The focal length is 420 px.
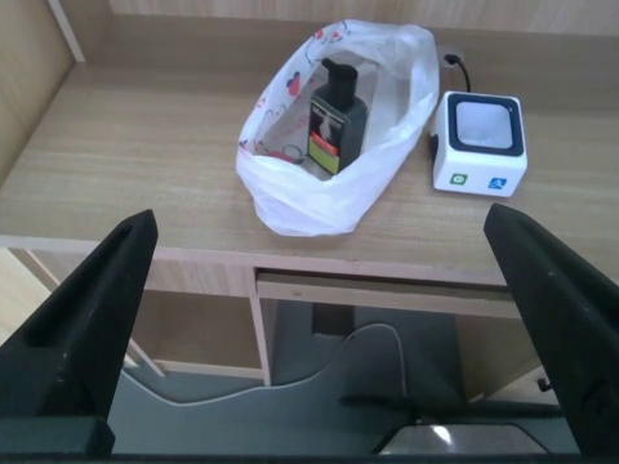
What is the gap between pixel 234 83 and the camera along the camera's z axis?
60.6cm

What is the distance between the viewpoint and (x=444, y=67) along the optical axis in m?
0.655

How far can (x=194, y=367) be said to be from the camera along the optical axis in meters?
0.972

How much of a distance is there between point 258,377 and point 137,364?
1.009ft

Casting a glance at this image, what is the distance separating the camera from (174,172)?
505 mm

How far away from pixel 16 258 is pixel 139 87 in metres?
0.297

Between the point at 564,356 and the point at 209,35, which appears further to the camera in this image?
the point at 209,35

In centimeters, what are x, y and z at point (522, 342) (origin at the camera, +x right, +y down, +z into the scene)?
(38.4, 20.1, 79.9)

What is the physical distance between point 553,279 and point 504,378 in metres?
0.856

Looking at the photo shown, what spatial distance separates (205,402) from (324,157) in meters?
0.740

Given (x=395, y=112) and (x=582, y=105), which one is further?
(x=582, y=105)

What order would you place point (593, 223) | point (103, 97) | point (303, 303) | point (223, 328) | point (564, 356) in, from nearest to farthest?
point (564, 356)
point (593, 223)
point (103, 97)
point (223, 328)
point (303, 303)

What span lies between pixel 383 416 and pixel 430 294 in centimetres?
59.4

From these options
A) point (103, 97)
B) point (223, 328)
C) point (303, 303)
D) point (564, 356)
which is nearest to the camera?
point (564, 356)

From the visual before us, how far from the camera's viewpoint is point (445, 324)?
1.139 meters

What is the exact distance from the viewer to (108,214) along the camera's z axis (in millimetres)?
464

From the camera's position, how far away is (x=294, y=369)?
104.7 cm

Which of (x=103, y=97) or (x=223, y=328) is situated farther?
(x=223, y=328)

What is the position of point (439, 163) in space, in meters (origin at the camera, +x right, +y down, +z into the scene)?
(0.144, -0.077, 0.495)

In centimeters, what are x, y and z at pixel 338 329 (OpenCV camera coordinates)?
(7.2, 25.2, 110.8)

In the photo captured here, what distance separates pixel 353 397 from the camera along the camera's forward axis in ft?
3.330

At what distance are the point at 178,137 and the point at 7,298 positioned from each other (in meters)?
0.459

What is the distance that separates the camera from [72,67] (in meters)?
0.611
